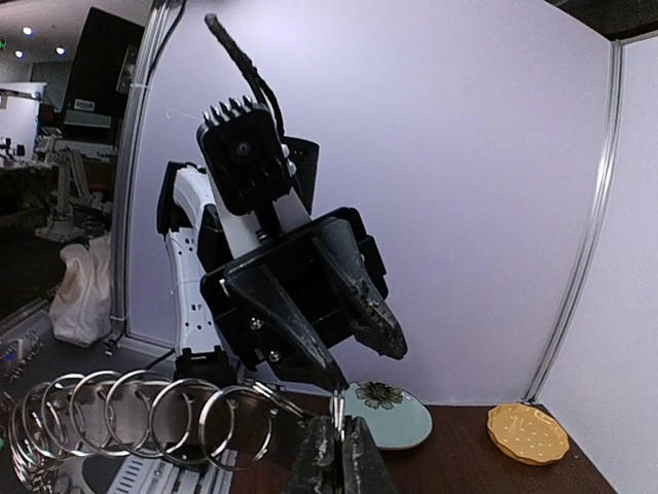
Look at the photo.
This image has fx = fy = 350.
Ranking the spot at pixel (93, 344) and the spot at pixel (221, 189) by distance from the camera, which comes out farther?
It would be the spot at pixel (93, 344).

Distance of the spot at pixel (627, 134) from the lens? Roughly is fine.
Maybe 58 cm.

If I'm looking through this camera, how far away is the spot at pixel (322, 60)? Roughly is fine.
Around 57 cm.

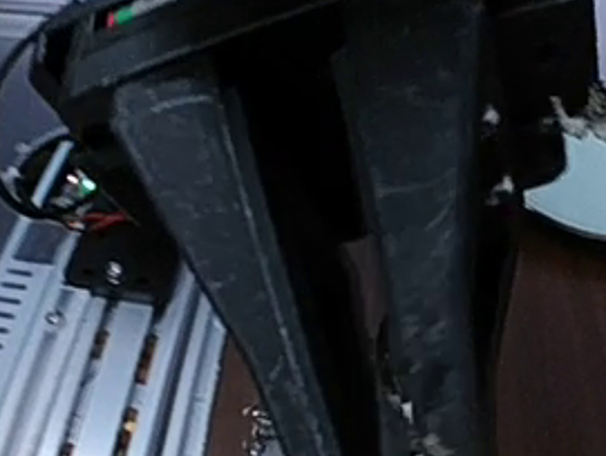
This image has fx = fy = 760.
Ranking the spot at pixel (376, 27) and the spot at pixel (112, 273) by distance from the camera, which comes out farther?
It would be the spot at pixel (112, 273).

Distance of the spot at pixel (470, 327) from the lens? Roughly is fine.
Maybe 10 cm.

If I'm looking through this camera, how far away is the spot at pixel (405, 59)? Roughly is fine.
Around 10 cm.

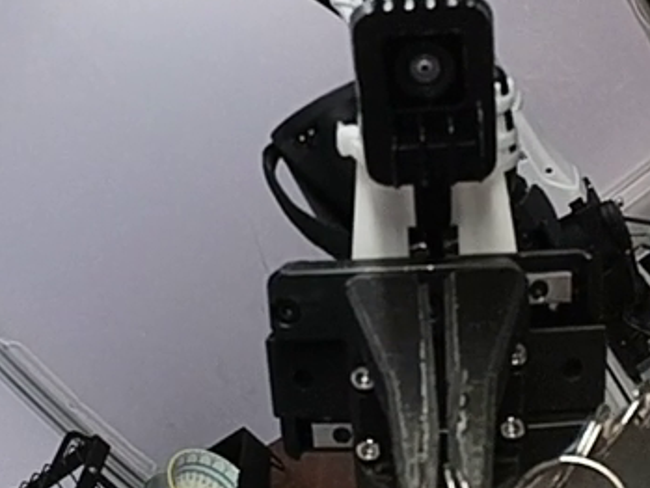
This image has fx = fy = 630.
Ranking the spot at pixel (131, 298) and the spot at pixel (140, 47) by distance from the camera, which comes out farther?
It would be the spot at pixel (131, 298).

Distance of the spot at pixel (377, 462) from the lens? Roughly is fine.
Maybe 16 cm.

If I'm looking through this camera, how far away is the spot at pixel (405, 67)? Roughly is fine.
Around 15 cm.

